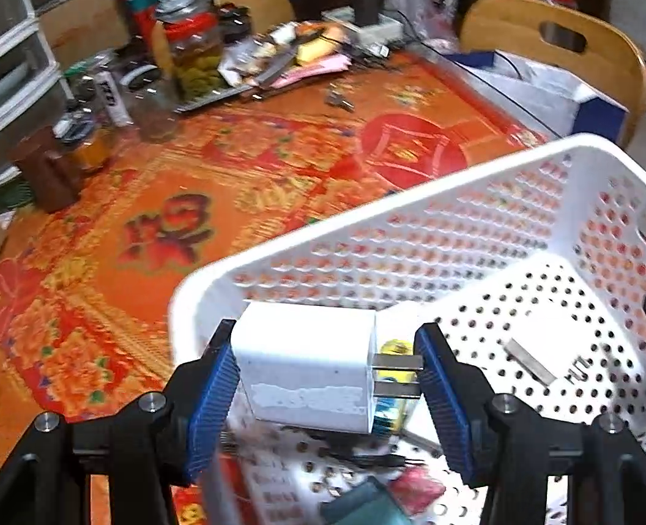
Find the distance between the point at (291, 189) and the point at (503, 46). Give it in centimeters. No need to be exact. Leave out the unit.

56

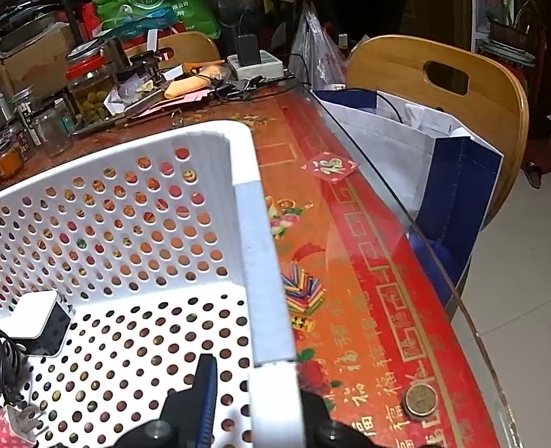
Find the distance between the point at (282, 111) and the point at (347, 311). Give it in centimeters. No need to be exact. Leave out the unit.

38

